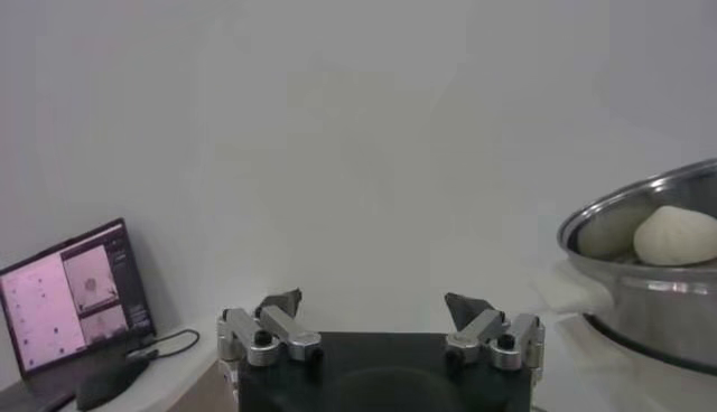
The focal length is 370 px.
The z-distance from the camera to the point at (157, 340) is 69.4 cm.
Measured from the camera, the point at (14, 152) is 81.5 cm away.
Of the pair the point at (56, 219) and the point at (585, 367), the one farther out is the point at (56, 219).
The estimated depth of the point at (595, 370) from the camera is 31.3 cm.
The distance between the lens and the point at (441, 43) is 62.9 cm.
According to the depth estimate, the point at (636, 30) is 56.6 cm from the camera.
